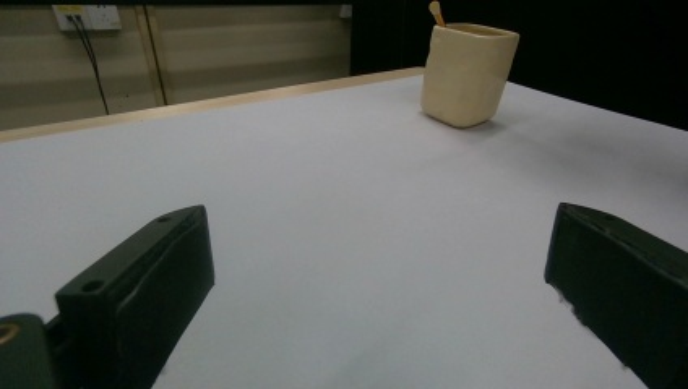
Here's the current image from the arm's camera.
the cup at 471,47 distance from viewpoint: 389 mm
the cup at 471,47 width across: 99 mm
